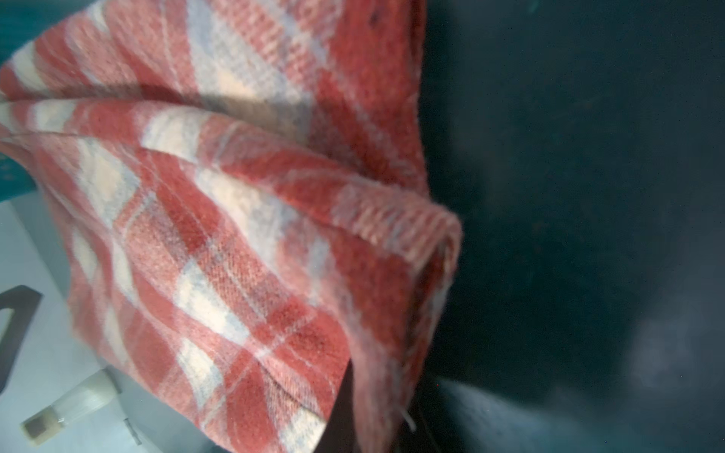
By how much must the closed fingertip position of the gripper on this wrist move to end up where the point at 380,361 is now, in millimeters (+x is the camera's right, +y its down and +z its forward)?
(4, -17, -29)

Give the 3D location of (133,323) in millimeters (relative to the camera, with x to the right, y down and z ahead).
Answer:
(-187, 77, 200)

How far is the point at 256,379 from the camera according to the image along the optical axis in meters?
0.136

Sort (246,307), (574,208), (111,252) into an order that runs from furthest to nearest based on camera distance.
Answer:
(111,252) > (246,307) > (574,208)

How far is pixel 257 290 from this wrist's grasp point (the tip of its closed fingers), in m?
0.058

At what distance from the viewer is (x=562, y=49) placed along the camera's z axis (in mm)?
54

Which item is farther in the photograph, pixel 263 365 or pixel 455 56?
pixel 263 365

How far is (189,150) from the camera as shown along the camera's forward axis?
0.079m

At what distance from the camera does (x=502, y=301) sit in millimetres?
74

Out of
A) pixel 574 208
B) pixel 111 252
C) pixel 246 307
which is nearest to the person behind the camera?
pixel 574 208

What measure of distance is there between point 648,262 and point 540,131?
36mm

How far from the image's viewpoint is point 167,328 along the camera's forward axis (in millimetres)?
171

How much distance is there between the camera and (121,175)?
13.2cm

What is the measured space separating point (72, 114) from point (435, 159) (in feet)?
0.534

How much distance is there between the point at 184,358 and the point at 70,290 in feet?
0.672

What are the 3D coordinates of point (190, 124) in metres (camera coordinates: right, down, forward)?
(-0.055, -0.028, 0.078)

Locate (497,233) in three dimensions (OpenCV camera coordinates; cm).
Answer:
(3.5, 0.4, 7.0)

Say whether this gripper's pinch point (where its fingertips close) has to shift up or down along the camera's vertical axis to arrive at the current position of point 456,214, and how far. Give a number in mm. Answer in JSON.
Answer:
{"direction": "up", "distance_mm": 52}

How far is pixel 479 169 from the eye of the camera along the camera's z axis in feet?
0.224

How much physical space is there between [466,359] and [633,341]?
42 millimetres

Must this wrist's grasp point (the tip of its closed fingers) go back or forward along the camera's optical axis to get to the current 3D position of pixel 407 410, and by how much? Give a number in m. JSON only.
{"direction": "back", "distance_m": 0.028}

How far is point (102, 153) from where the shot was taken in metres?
0.133

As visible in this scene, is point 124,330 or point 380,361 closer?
point 380,361

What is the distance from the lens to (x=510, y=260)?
2.74 inches

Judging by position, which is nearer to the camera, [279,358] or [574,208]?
[574,208]

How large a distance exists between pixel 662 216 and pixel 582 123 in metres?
0.025
